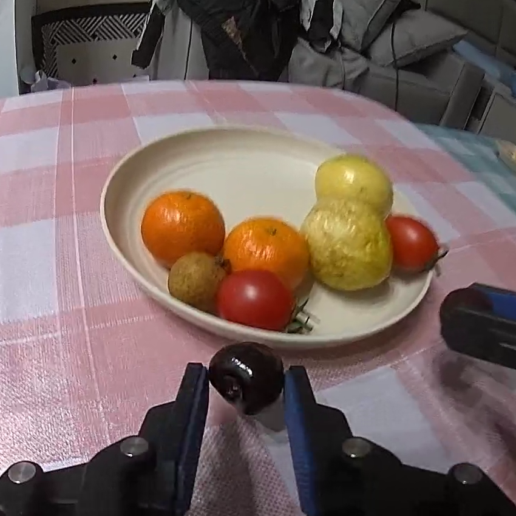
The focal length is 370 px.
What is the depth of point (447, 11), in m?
1.604
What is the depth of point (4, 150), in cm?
26.1
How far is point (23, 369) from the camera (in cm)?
14.2
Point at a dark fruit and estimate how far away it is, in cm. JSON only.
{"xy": [246, 385], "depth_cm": 11.8}
